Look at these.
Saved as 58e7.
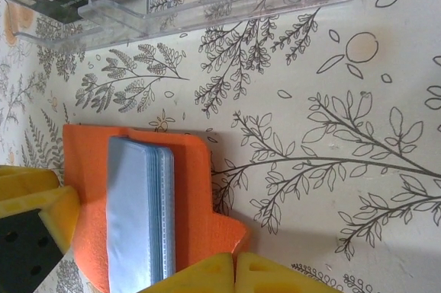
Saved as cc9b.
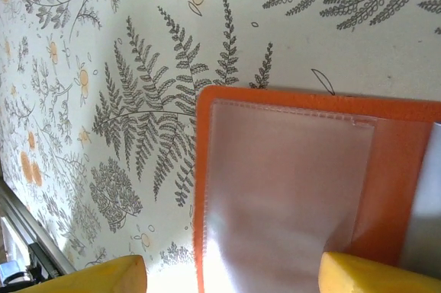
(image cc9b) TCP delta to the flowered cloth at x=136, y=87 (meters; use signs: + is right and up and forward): -0.053, +0.036, +0.098
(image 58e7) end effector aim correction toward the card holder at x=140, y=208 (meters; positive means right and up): -0.038, +0.000
